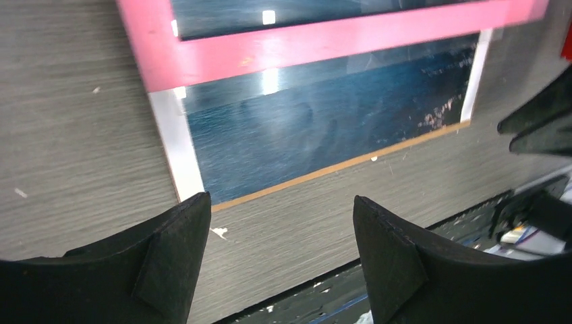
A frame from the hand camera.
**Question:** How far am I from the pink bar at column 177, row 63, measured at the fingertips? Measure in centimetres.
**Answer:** 8.2

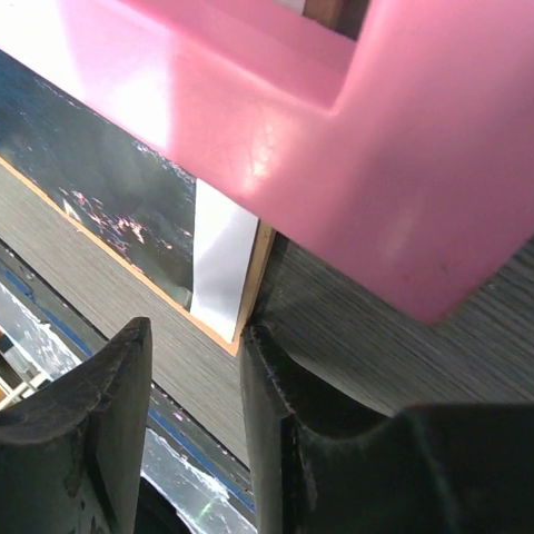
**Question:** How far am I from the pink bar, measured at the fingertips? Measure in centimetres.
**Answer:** 11.3

